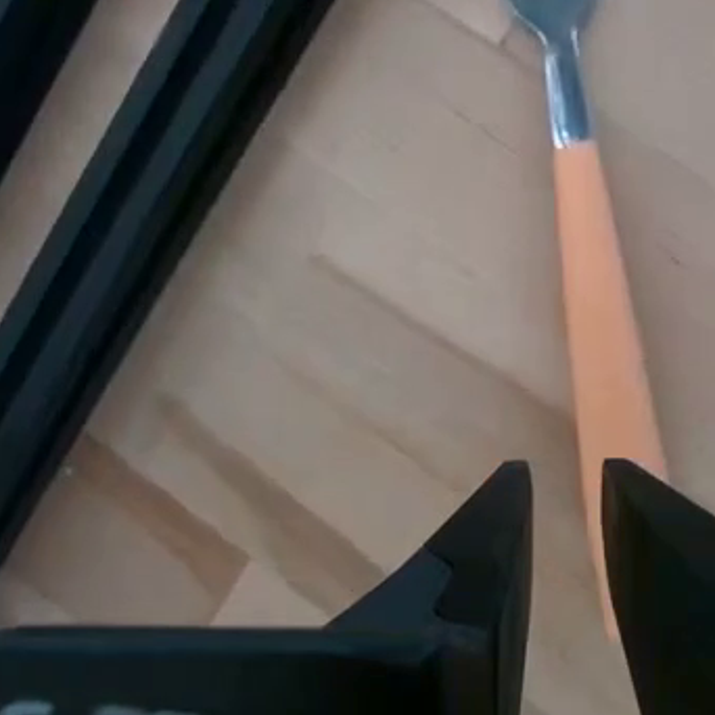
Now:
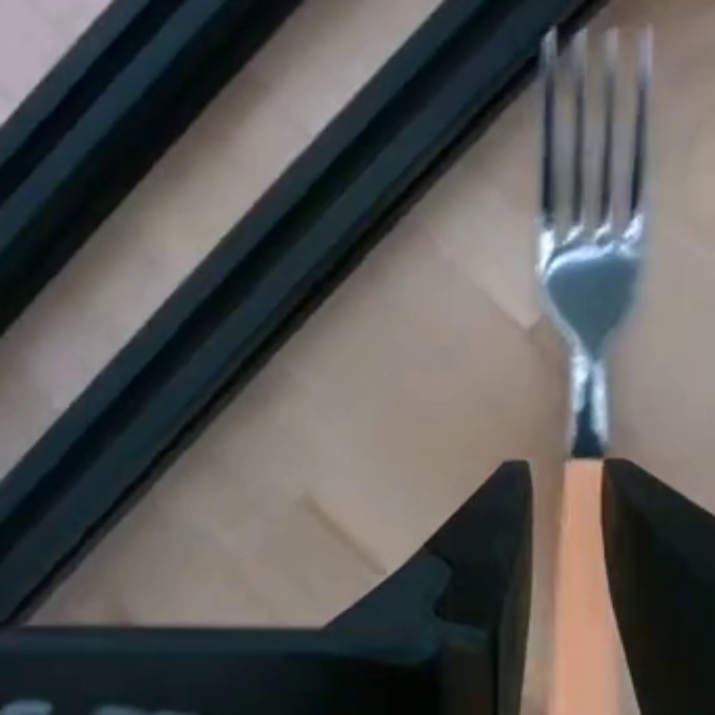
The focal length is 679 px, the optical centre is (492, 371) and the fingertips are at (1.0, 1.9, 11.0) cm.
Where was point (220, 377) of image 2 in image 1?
[199, 149]
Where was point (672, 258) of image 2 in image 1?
out of view
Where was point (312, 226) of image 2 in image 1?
out of view
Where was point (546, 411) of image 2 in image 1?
[530, 119]
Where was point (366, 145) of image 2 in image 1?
out of view
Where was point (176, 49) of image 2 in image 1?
out of view
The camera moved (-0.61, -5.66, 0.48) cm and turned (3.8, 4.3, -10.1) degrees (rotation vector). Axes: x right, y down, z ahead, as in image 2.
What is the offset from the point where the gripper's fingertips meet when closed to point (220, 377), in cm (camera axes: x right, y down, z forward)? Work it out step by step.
Same point in image 1: (199, 149)
Lens distortion: small
With the camera's turn undone = (199, 149) rotated by (-3.8, -4.3, 10.1) degrees = (185, 139)
Shift in y = 139 - 377 = -238 px
Pixels from centre = 139 - 371 = -232 px
Depth = (focal length * move down - pixels from centre * move ahead) / shift = (679 * (-5.66) - (-232) * 0.48) / (-238) = (-3843.14 - (-111.36)) / (-238) = -3731.78 / (-238) = 15.7 cm
Right of the camera = (x - centre x) * depth / focal length = (220 - 492) * 15.7 / 679 = -6.3 cm
Down from the camera = (y - centre y) * depth / focal length = (377 - 371) * 15.7 / 679 = 0.1 cm
From the fingertips = (right, down, depth) - fingertips = (-6.3, 0.1, 15.7) - (1.0, 1.9, 11.0) = (-7.3, -1.8, 4.7) cm
Between the fingers? no
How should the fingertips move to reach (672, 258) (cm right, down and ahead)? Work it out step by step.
Same point in image 1: out of view, so can't triangulate
Estimated depth ~ 15.7 cm
Right of the camera = (x - centre x) * depth / focal length = (672 - 492) * 15.7 / 679 = 4.2 cm
Down from the camera = (y - centre y) * depth / focal length = (258 - 371) * 15.7 / 679 = -2.6 cm
From the fingertips = (right, down, depth) - fingertips = (4.2, -2.6, 15.7) - (1.0, 1.9, 11.0) = (3.2, -4.5, 4.7) cm
Between the fingers? no
